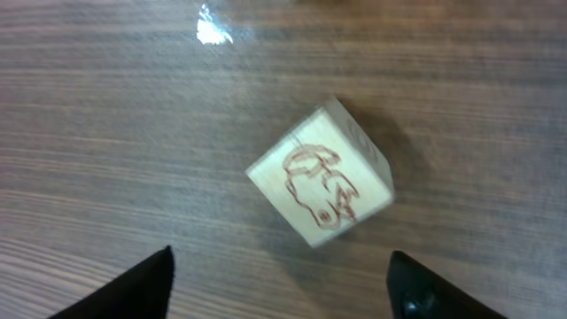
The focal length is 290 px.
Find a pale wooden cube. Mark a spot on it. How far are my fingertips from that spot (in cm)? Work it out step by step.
Where the fingertips would meet: pixel (280, 264), depth ≈ 9.5 cm
Pale wooden cube: pixel (322, 175), depth ≈ 7.7 cm
Forward = object depth − fingertip depth = 7.7 − 9.5 = -1.8 cm
Right of the fingertips ≈ 1.1 cm
Down from the fingertips ≈ -3.0 cm
Straight-line distance = √(forward² + right² + down²) = √((-1.8)² + 1.1² + (-3.0)²) = 3.7 cm
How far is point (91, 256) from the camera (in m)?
0.163
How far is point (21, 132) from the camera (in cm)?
14.6
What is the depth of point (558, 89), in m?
0.082
